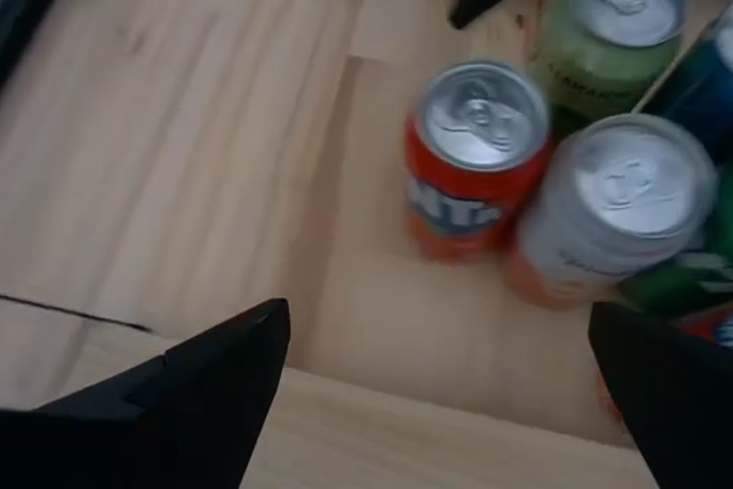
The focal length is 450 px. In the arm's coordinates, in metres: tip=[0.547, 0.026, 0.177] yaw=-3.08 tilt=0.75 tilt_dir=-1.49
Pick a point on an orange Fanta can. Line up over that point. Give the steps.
Orange Fanta can: pixel (477, 159)
Where the gripper would land: (428, 388)
Error right in the image ≈ 0.018 m
Error up in the image ≈ 0.077 m
Image right, in the arm's axes = (cos(yaw), sin(yaw)) = (cos(-3.08), sin(-3.08)) = (-0.998, -0.062)
Image up, in the arm's axes = (-sin(yaw), cos(yaw)) = (0.062, -0.998)
Move = error right * image right + error up * image up = 0.018 * (-0.998, -0.062) + 0.077 * (0.062, -0.998) = (-0.013, -0.078) m
New position = tip + move = (0.547, 0.026) + (-0.013, -0.078) = (0.534, -0.052) m
Length of the move = sqrt((-0.013)^2 + (-0.078)^2) = 0.079 m
Lined up already (within 0.02 m)? 0.079 >= 0.02, so no
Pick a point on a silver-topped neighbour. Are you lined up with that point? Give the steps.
Silver-topped neighbour: pixel (611, 205)
Where the gripper would land: (428, 388)
Error right in the image ≈ 0.070 m
Error up in the image ≈ 0.057 m
Image right, in the arm's axes = (cos(yaw), sin(yaw)) = (cos(-3.08), sin(-3.08)) = (-0.998, -0.062)
Image up, in the arm's axes = (-sin(yaw), cos(yaw)) = (0.062, -0.998)
Move = error right * image right + error up * image up = 0.070 * (-0.998, -0.062) + 0.057 * (0.062, -0.998) = (-0.066, -0.061) m
New position = tip + move = (0.547, 0.026) + (-0.066, -0.061) = (0.481, -0.035) m
Length of the move = sqrt((-0.066)^2 + (-0.061)^2) = 0.090 m
Lined up (within 0.02 m)? 0.090 >= 0.02, so no
